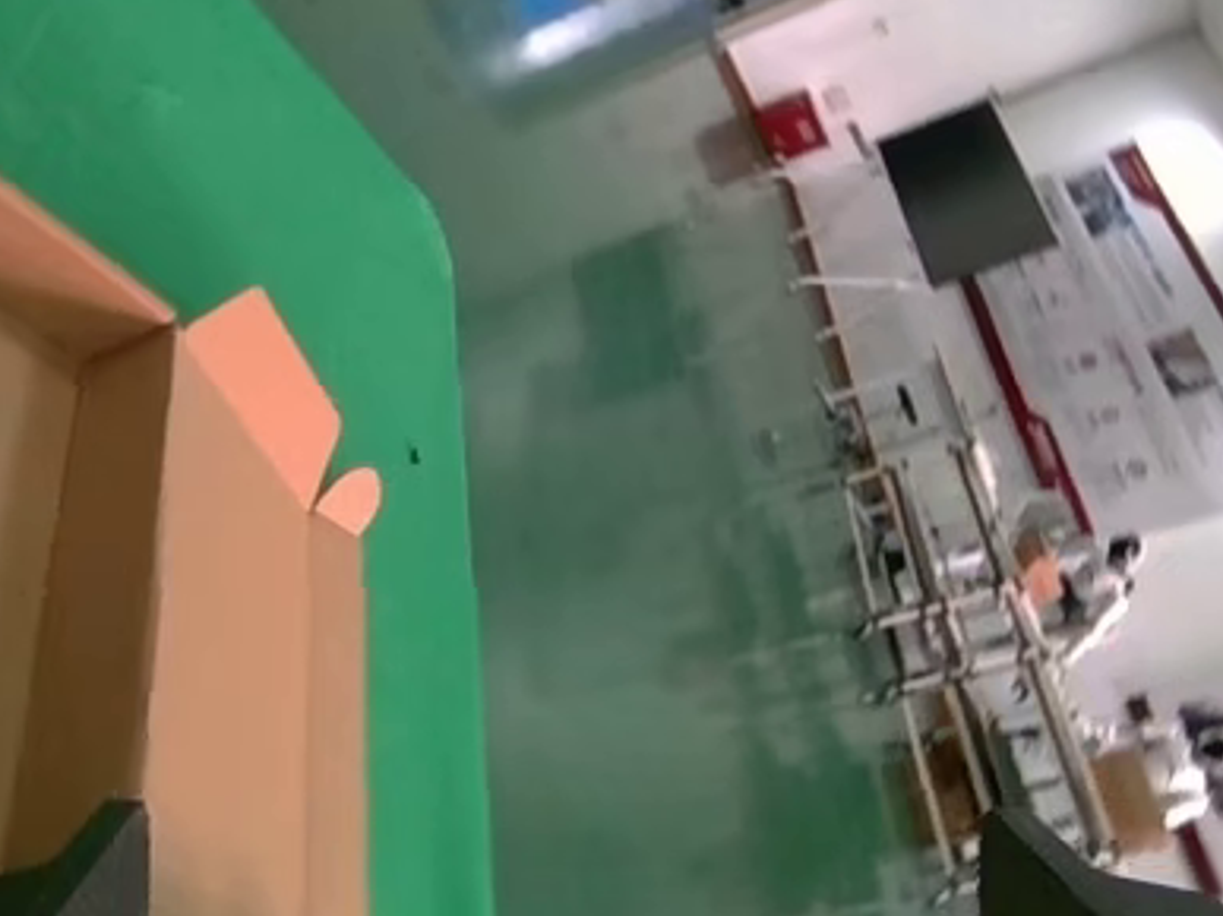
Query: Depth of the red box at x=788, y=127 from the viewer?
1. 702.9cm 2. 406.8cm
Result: 1
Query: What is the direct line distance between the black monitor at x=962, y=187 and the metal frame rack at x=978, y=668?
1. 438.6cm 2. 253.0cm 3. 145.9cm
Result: 2
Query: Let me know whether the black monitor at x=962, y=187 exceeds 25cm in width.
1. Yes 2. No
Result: 1
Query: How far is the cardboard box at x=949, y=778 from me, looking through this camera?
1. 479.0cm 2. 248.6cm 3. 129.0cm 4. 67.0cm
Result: 1
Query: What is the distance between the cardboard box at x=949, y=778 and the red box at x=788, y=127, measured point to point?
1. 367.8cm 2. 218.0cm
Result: 1
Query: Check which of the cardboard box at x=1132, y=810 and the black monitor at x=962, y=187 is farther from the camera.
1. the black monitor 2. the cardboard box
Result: 1
